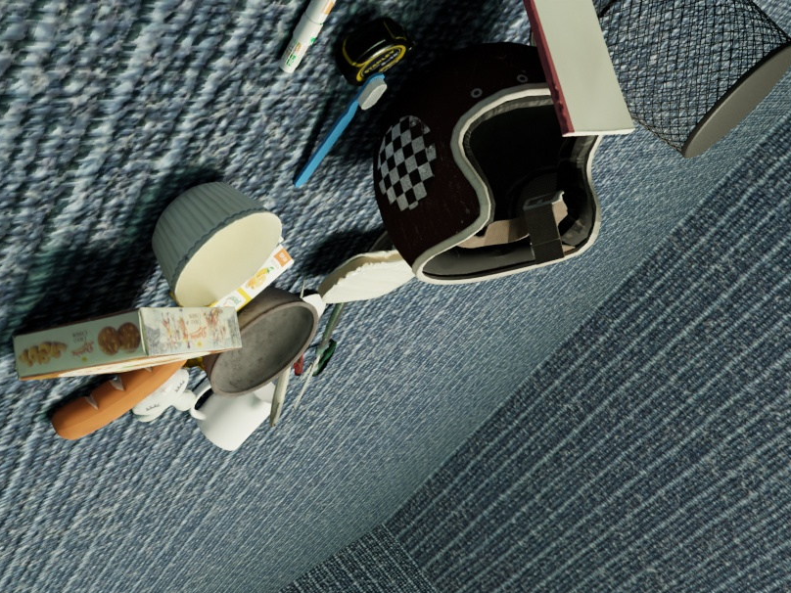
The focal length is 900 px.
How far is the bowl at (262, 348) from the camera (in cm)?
100.5
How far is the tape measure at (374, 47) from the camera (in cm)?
75.3
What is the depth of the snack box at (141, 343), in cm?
79.4
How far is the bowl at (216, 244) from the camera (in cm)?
79.3
